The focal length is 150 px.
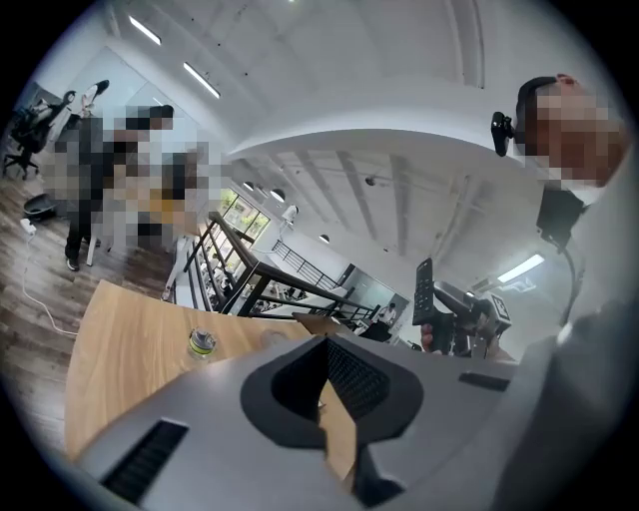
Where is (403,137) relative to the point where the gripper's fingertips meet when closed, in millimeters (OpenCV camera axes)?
(501, -809, 608)

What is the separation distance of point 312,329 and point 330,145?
5.402 feet

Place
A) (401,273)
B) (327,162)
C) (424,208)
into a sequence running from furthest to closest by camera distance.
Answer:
(401,273)
(327,162)
(424,208)

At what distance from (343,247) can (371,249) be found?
1172 mm

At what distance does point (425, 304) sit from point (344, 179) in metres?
3.925

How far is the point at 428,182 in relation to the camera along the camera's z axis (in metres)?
2.166

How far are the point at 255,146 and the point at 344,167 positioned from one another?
201.1cm

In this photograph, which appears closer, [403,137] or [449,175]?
[403,137]

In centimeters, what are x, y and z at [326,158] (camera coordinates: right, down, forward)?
(12.9, -242.8, 324.1)

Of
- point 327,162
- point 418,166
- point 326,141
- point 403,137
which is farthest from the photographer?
point 327,162

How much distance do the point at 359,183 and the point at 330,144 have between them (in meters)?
2.549

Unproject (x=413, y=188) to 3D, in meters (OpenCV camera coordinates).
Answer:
(1.754, -1.349, 2.463)

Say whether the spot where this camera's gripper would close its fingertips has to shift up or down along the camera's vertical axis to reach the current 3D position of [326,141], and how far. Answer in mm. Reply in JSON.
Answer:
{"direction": "up", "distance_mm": 1121}

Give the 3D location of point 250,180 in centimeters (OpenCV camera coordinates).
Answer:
(-298.2, -329.3, 554.8)

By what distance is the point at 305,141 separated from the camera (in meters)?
1.330

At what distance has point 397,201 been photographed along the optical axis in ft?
10.218

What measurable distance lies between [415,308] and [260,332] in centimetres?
74.7

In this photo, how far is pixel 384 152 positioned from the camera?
92.5cm

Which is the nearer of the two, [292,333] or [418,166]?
[292,333]

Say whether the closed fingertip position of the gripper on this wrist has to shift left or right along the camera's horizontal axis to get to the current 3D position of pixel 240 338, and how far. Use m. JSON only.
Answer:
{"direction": "left", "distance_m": 0.367}

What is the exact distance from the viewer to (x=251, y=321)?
2.443 ft

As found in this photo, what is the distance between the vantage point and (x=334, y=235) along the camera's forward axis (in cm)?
663.2

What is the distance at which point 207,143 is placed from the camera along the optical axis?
2.920 m

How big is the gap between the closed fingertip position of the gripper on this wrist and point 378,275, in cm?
610.8

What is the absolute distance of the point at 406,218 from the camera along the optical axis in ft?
11.149

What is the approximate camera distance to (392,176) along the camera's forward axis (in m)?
2.553

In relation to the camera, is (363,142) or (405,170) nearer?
(363,142)
